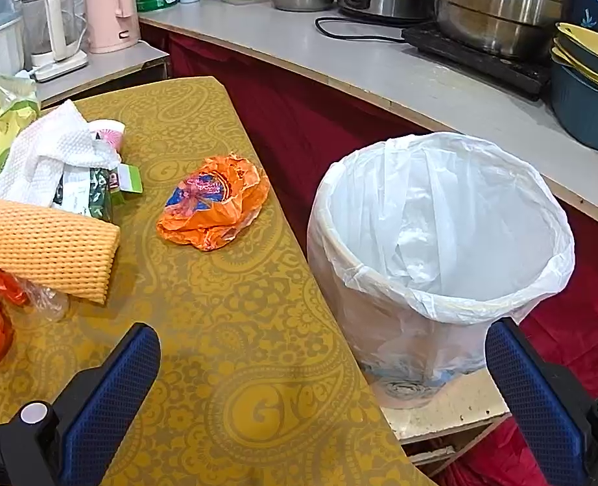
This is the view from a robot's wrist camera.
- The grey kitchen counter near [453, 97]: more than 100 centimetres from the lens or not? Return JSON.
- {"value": false}
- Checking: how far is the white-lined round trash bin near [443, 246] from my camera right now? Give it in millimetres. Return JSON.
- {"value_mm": 517}
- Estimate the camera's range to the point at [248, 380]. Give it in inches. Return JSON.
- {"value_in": 10.4}
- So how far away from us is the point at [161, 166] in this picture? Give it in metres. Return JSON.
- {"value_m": 0.441}
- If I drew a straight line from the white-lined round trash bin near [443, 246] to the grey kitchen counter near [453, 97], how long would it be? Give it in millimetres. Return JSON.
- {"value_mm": 221}
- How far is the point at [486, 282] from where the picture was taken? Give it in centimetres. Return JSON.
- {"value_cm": 47.1}
